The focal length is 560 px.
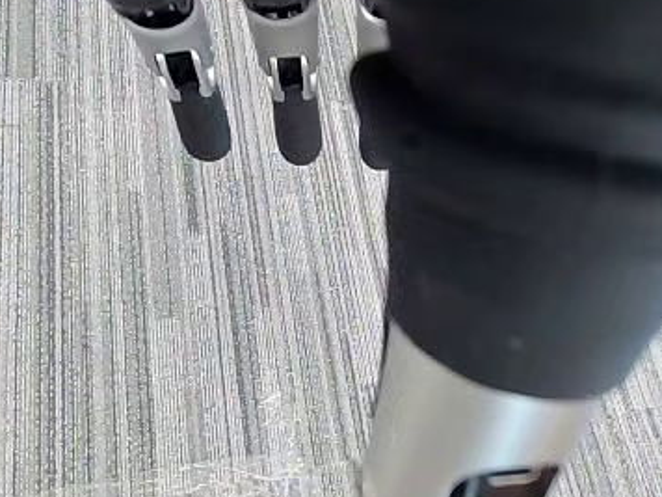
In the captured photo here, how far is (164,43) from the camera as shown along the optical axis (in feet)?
0.437

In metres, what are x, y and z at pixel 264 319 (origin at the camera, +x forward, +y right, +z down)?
(0.625, -0.071, 0.078)

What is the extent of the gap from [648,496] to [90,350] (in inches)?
26.29

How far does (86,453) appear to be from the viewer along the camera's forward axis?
534 mm

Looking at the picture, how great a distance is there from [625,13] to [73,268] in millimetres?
619

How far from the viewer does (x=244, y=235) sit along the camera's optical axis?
65.6 centimetres

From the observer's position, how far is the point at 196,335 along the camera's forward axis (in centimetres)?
59.9

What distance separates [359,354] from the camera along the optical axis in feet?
2.100

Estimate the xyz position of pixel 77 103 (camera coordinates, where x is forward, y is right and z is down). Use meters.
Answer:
(0.662, -0.285, -0.164)

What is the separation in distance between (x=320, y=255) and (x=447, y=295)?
0.622m

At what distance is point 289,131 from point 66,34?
0.628 metres

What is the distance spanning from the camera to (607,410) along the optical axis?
70.7 centimetres

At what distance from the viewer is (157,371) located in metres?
0.575

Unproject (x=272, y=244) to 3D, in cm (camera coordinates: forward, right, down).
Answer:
(66.1, -6.6, -0.4)

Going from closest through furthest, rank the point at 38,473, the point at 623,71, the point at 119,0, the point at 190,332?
the point at 623,71
the point at 119,0
the point at 38,473
the point at 190,332

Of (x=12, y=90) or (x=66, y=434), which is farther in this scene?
(x=12, y=90)

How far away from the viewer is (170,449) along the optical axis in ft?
1.813

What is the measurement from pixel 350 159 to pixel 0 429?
480 millimetres

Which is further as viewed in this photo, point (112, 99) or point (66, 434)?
point (112, 99)

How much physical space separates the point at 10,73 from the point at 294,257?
0.373 metres

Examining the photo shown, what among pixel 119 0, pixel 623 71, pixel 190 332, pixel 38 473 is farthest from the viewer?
pixel 190 332

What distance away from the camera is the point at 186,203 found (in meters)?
0.652

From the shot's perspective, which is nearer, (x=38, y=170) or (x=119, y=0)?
(x=119, y=0)
